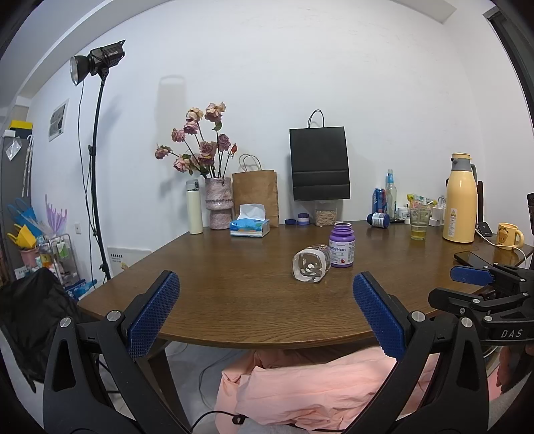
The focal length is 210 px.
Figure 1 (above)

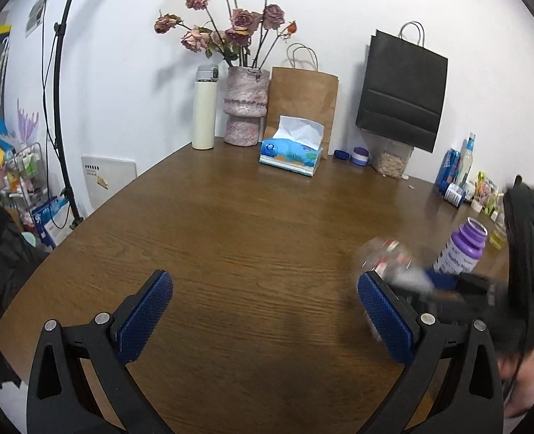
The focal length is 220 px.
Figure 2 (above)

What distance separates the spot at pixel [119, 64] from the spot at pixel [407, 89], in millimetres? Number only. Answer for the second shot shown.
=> 1063
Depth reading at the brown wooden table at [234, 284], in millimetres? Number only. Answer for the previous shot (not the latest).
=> 410
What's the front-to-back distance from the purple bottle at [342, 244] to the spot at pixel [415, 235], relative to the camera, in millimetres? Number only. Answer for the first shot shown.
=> 150
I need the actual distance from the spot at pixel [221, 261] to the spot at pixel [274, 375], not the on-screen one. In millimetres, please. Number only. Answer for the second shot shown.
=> 142
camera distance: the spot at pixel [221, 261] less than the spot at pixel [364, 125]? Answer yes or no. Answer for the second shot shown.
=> Yes.
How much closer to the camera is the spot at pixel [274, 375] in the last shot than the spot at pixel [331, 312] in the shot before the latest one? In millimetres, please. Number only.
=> 144
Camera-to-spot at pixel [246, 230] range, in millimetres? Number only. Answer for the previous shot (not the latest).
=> 785
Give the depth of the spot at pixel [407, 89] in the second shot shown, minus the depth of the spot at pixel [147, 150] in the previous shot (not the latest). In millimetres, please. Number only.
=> -571
